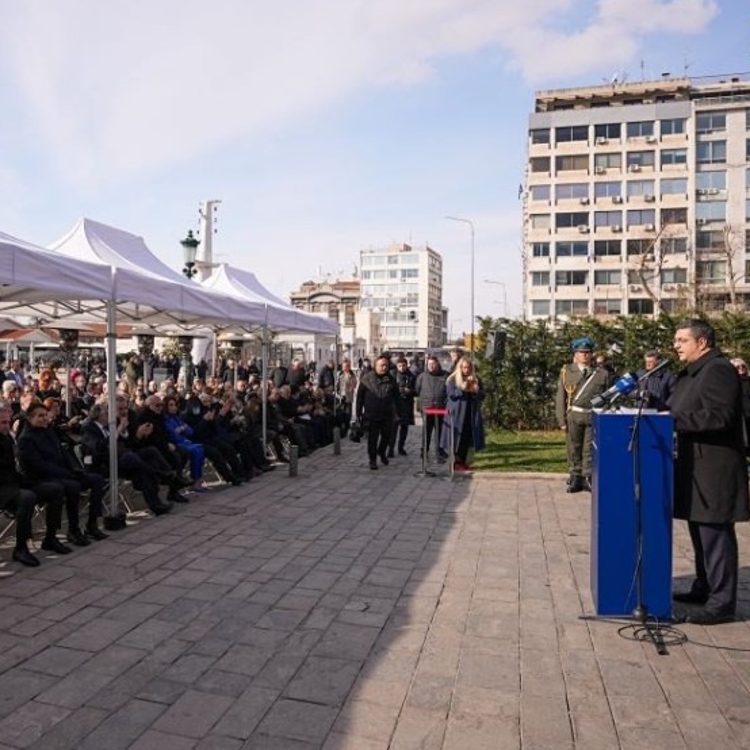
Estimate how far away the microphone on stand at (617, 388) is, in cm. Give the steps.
Edge pixels: (592, 408), (637, 377)
Actual size ≈ 35.2 cm
Apparent size = sqrt((637 - 592)^2 + (408 - 377)^2) = 55 px
Focal length ≈ 740 px
Distance from the camera = focal length * actual size / apparent size = 740 * 35.2 / 55 = 473.6 cm
